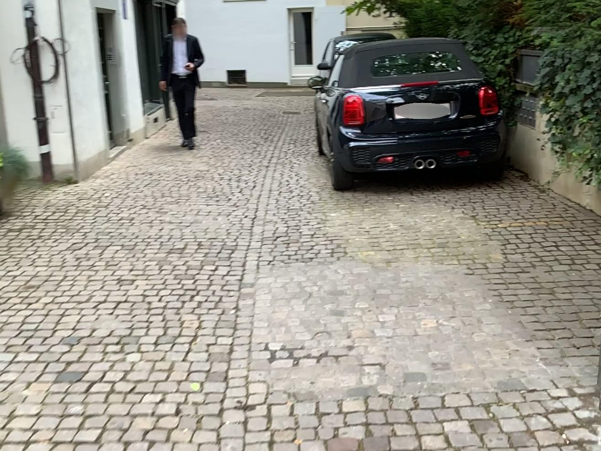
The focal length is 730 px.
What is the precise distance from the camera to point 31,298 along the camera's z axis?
4.25 m

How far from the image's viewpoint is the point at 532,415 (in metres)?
2.82

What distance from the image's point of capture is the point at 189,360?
3435 mm

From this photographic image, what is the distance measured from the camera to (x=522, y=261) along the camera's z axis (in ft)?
15.4

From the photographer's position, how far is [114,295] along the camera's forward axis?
14.1 feet

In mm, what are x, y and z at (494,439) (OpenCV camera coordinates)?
(707, 779, 2677)

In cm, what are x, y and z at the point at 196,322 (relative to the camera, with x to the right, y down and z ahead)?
(-56, 52, 388)

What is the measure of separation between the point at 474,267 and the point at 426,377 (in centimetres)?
158

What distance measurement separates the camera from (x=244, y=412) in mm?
2954

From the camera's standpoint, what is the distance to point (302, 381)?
3.20 meters

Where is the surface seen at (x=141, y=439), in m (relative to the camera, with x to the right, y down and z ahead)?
(-0.60, 0.81, 2.76)

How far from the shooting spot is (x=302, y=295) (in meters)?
4.23

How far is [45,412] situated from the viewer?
2965mm
